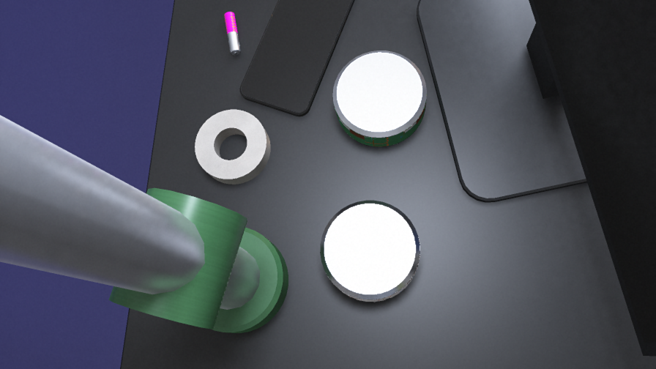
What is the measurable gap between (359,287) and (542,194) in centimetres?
18.6

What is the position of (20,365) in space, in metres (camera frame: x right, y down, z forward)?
(-0.630, 0.371, 1.244)

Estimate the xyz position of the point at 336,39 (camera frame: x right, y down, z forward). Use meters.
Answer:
(0.008, -0.142, 0.596)

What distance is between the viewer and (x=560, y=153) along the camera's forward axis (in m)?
0.539

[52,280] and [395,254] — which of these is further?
[52,280]

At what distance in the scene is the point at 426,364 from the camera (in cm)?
51.7

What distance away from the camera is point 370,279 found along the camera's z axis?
505 mm

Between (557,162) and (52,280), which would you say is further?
(52,280)

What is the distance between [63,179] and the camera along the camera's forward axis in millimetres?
241

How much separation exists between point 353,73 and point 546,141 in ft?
0.601

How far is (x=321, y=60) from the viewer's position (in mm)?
591

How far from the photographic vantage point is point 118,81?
4.542 feet

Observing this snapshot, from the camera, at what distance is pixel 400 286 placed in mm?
503

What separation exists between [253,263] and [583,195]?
11.60 inches

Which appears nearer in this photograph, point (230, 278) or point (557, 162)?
point (230, 278)

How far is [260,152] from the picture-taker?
0.562m

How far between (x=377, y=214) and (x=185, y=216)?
7.62 inches
